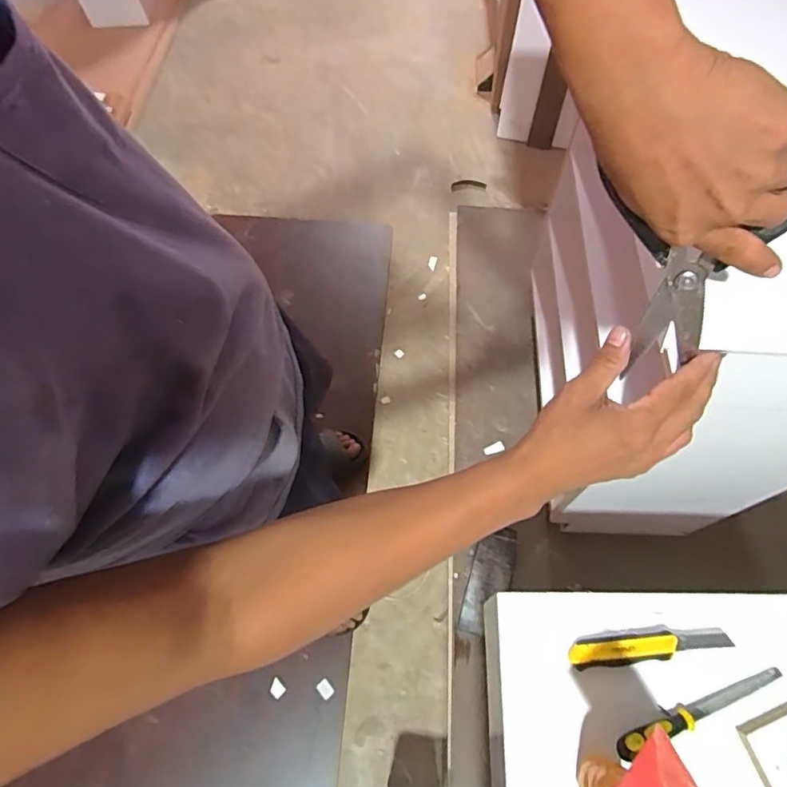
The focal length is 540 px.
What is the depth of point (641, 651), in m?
0.718
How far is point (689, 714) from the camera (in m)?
0.689
